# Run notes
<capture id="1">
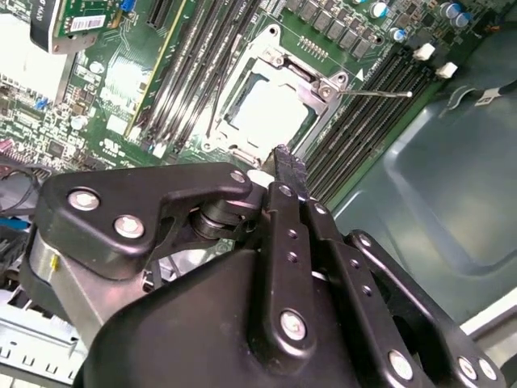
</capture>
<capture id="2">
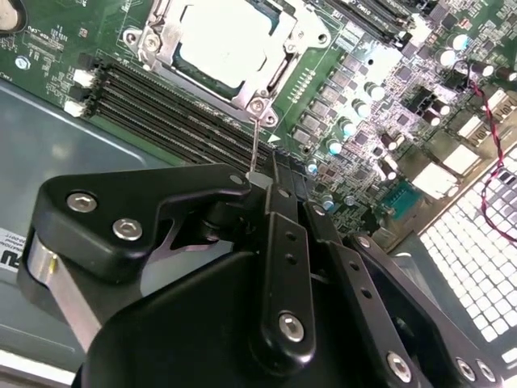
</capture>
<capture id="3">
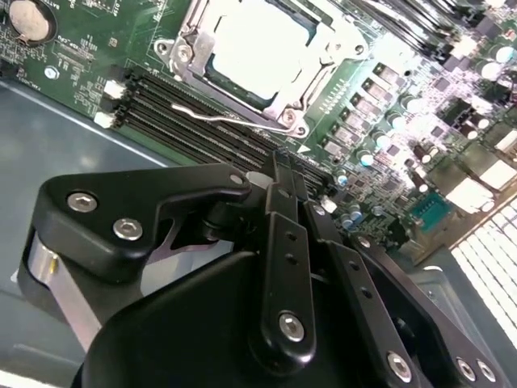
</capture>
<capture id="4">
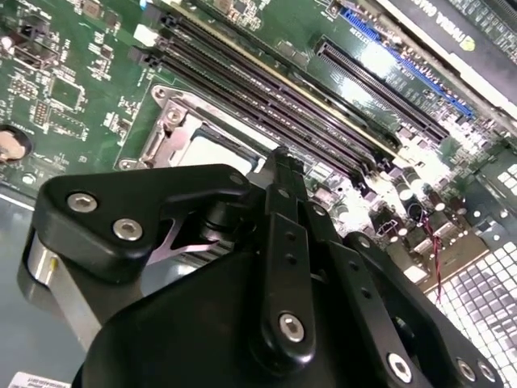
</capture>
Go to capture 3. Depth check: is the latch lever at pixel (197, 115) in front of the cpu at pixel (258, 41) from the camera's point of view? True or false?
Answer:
False.
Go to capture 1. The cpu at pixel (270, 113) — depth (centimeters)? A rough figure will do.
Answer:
23
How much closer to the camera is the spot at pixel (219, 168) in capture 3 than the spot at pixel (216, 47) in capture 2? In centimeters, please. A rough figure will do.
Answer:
6
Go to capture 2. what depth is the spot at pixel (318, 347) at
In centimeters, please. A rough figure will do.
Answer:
7
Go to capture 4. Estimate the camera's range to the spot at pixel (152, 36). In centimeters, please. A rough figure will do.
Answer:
14
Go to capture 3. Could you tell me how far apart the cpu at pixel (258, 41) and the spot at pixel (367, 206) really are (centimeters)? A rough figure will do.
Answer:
13
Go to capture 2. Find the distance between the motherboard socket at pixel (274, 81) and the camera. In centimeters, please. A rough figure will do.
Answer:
19
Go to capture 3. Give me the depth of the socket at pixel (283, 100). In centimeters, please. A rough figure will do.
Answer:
19
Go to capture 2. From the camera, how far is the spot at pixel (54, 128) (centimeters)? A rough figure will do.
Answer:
19
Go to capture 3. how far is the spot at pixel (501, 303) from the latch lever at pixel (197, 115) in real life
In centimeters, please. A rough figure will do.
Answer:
19
